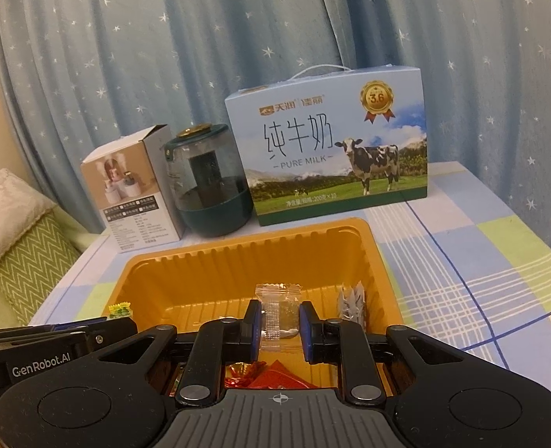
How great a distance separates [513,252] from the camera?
0.892ft

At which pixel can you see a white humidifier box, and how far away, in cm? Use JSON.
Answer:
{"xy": [134, 186], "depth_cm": 43.0}

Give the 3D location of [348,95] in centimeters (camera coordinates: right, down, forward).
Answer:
(9.6, -17.2, 35.5)

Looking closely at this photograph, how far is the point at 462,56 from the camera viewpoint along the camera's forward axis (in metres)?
0.427

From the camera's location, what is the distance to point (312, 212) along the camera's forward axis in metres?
0.442

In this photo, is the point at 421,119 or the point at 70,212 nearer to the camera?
the point at 421,119

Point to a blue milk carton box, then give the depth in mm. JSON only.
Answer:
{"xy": [331, 147], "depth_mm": 393}

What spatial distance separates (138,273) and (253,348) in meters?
0.269

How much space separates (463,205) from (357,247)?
0.244 metres

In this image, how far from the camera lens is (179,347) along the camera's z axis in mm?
85

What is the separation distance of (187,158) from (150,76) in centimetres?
48.3

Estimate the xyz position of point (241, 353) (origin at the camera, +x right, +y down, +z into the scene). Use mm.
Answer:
(-11, 42, 88)

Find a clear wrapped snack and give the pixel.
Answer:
[278,312]

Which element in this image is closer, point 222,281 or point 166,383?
point 166,383

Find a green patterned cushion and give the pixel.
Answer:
(27, 249)

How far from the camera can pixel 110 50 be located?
669 millimetres

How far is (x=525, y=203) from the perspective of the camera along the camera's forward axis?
521 mm

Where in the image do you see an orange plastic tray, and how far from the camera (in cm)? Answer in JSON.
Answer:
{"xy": [218, 261], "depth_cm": 30.3}

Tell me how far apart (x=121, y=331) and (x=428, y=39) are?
2.120 feet

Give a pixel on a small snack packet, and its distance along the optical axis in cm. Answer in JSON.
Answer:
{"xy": [351, 301], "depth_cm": 23.1}

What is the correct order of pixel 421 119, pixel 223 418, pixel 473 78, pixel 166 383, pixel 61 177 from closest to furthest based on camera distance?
pixel 223 418 < pixel 166 383 < pixel 421 119 < pixel 473 78 < pixel 61 177

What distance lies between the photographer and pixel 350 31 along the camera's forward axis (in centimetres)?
45.8

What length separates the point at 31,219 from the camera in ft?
2.807
